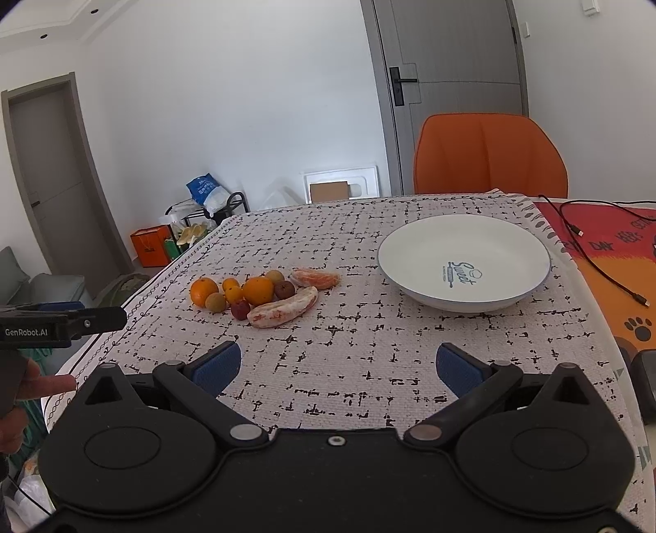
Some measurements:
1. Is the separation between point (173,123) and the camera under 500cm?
Yes.
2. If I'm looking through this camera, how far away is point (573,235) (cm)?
Around 38.3cm.
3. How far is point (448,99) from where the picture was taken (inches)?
Around 56.1in.
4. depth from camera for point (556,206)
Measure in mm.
Around 479mm.
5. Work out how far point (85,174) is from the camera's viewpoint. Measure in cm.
Around 185.5cm.
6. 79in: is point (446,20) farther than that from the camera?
No.
